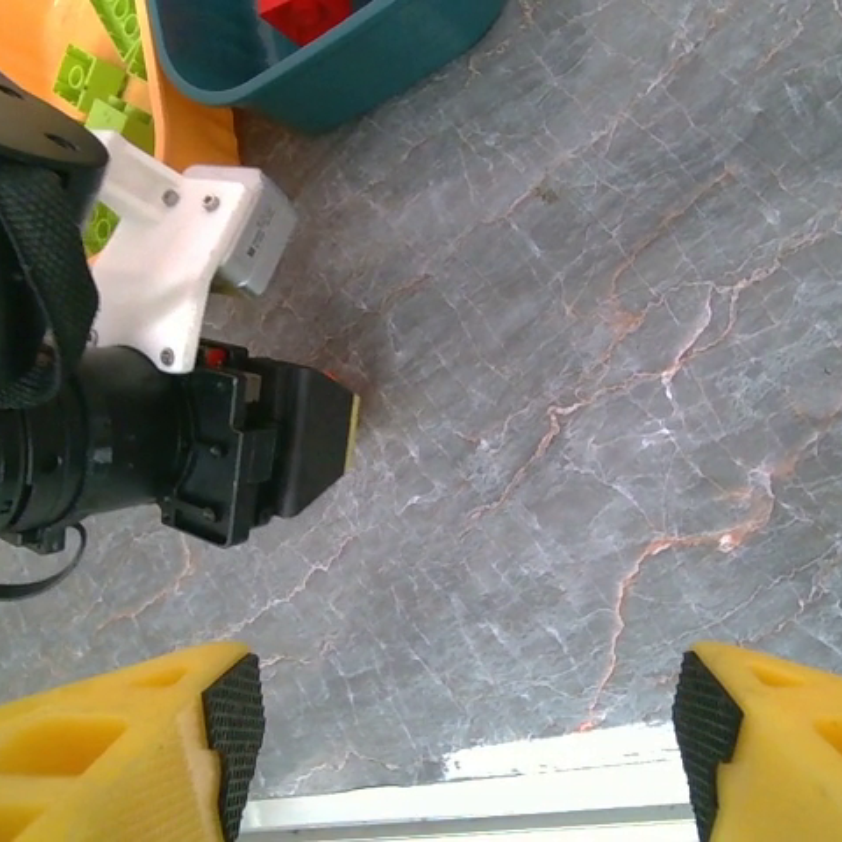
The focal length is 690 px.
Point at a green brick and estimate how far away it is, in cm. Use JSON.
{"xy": [85, 78], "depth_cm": 39.3}
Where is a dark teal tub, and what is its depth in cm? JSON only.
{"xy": [221, 57], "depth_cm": 33.4}
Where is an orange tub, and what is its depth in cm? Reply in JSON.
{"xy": [23, 35], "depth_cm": 42.7}
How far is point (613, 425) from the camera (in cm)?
27.3
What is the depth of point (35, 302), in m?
0.157
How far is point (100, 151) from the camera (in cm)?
15.9
